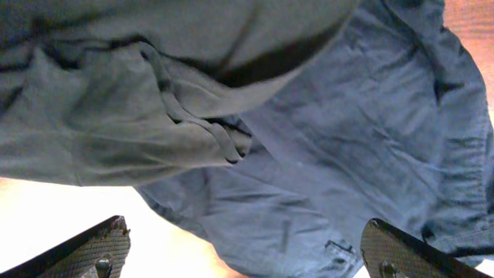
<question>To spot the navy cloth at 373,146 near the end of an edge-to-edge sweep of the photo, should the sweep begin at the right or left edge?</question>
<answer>left</answer>
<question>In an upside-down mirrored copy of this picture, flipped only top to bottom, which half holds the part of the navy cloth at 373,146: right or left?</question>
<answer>right</answer>
